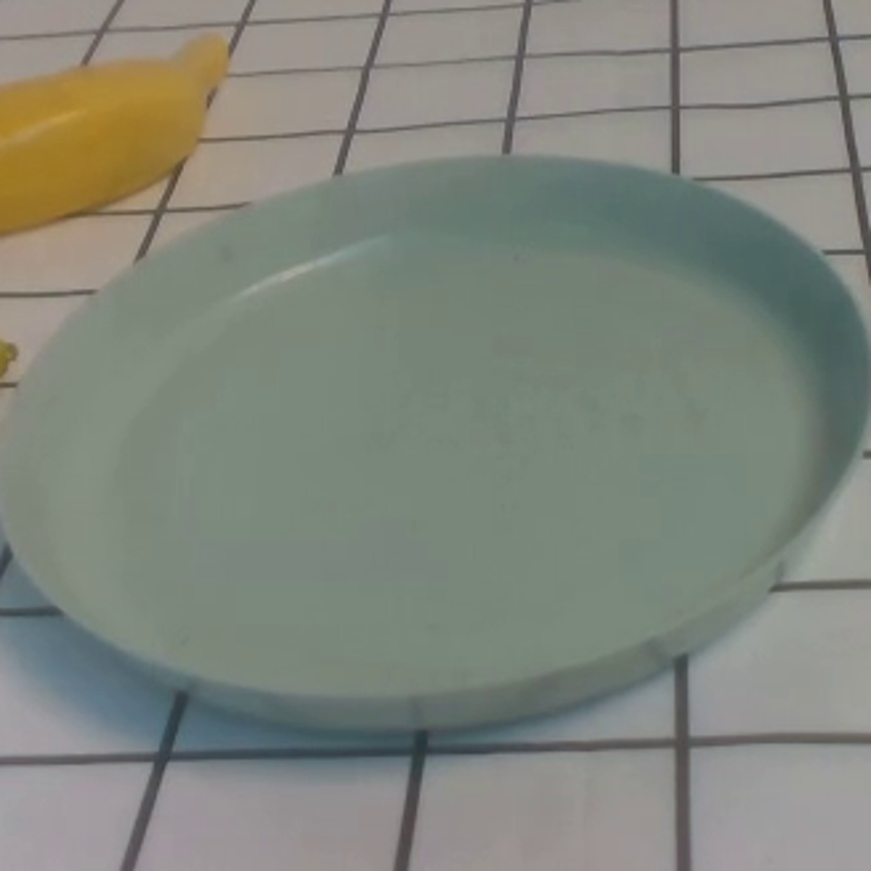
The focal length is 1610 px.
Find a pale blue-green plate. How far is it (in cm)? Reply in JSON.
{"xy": [450, 442], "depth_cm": 36.9}
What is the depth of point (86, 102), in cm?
45.7
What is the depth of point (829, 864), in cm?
27.4
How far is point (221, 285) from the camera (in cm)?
41.7
